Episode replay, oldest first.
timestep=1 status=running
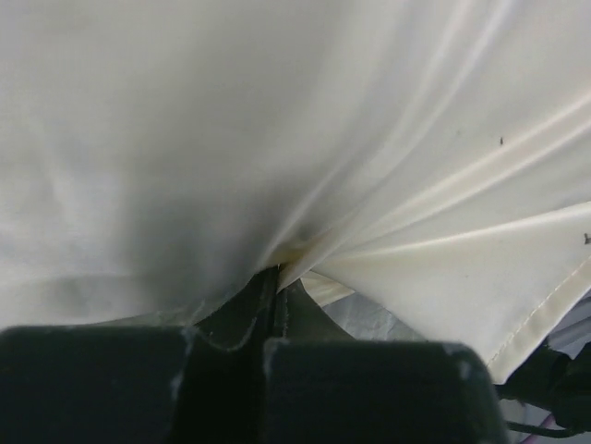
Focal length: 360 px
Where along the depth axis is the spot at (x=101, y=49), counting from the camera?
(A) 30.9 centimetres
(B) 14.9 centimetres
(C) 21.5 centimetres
(B) 14.9 centimetres
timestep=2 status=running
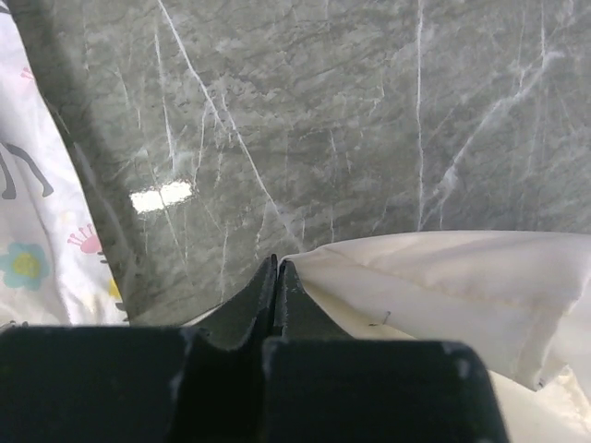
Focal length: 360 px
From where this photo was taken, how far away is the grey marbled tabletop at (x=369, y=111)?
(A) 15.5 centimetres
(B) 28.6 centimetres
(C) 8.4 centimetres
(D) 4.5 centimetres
(B) 28.6 centimetres
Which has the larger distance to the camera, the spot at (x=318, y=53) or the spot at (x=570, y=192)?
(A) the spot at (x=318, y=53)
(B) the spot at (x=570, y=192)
(B) the spot at (x=570, y=192)
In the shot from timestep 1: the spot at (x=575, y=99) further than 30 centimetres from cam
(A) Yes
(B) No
(B) No
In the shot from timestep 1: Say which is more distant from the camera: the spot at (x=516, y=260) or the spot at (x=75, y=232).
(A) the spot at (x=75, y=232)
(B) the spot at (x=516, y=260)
(B) the spot at (x=516, y=260)
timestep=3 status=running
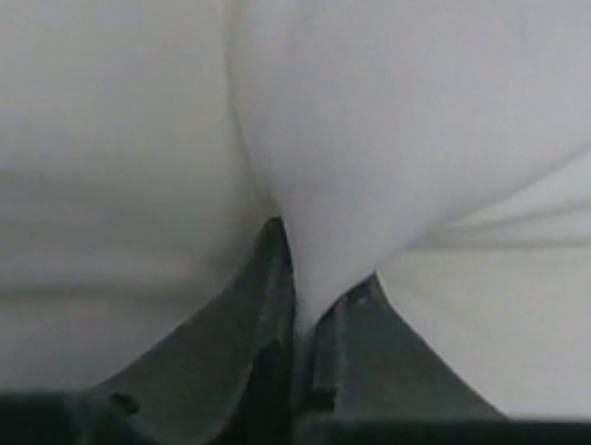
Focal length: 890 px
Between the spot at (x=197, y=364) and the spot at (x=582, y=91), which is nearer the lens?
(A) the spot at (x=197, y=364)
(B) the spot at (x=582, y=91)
(A) the spot at (x=197, y=364)
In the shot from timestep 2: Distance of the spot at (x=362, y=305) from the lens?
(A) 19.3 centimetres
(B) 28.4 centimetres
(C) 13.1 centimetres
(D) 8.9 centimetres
(B) 28.4 centimetres
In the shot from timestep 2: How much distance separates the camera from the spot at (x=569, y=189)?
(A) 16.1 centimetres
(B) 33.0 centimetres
(B) 33.0 centimetres
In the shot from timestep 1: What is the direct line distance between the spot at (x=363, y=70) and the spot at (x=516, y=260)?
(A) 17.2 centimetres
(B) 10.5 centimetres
(A) 17.2 centimetres
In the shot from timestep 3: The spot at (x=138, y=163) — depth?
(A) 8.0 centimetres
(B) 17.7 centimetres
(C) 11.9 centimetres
(B) 17.7 centimetres
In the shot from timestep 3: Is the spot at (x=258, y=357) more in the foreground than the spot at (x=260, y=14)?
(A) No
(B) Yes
(B) Yes
